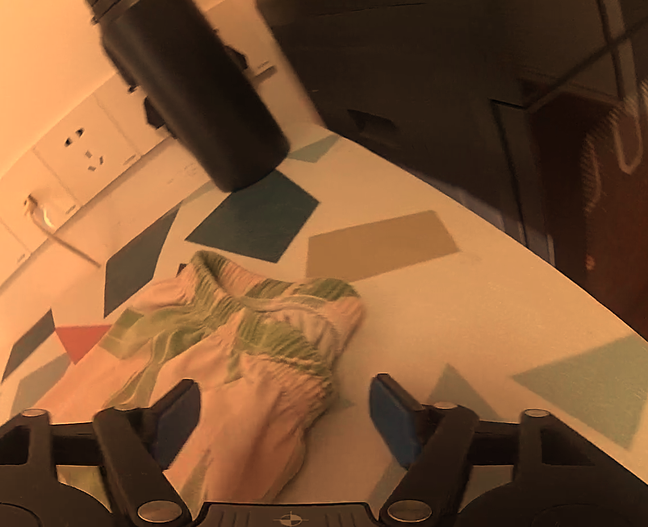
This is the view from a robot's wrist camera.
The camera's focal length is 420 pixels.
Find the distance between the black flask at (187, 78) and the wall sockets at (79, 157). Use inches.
6.3 in
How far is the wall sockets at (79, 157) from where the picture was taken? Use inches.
14.9 in
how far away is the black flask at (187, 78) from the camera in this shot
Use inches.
12.3 in
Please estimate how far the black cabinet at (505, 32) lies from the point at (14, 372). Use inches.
20.0 in
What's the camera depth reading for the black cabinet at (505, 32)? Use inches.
5.6 in
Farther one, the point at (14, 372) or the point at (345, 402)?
the point at (14, 372)
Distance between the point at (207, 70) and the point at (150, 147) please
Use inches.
5.0 in
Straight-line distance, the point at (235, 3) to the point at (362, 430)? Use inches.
15.8 in
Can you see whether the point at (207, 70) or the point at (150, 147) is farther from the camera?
the point at (150, 147)
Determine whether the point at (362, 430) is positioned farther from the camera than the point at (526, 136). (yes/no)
no
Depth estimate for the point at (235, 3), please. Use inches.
14.3 in
